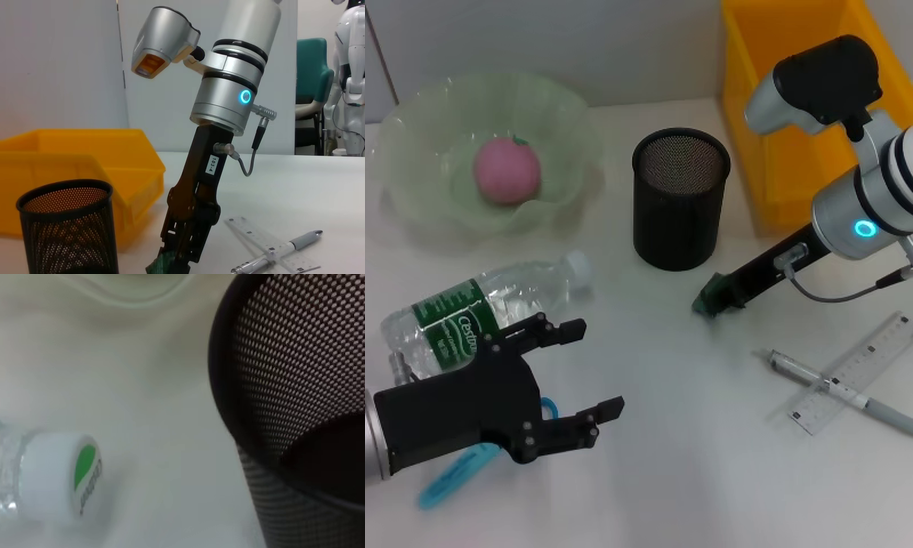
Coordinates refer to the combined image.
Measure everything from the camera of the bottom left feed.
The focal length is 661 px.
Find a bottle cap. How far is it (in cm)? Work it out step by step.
Location: (67, 475)
Edges: (53, 519), (65, 432)
Apparent size = √((65 - 53)² + (519 - 432)²) = 88 px
Actual size ≈ 3.0 cm
Depth = focal length · actual size / apparent size = 661 · 3.0 / 88 = 22.5 cm
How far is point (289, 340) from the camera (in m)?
0.193
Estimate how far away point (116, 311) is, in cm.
30.2
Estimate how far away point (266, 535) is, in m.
0.208
